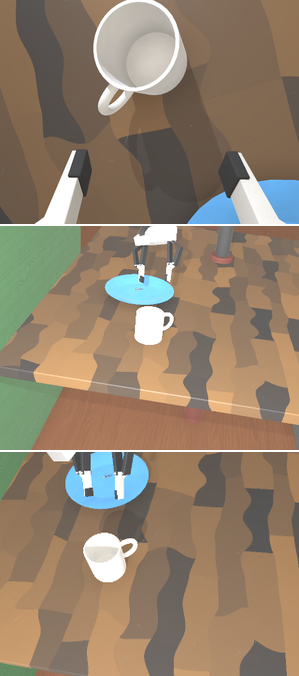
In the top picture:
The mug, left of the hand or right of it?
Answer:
left
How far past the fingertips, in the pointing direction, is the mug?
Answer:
16.2 centimetres
